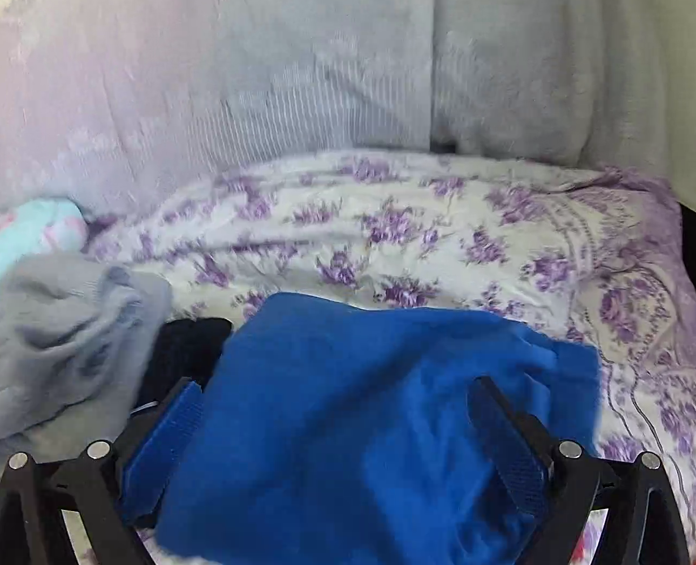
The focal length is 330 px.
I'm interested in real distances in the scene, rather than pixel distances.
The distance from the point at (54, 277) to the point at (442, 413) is 25.0cm.
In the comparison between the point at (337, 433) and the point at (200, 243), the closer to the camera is the point at (337, 433).
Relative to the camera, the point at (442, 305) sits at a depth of 30.2cm.
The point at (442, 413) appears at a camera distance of 13.7cm.
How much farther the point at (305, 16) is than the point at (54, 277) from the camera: 13.8cm.
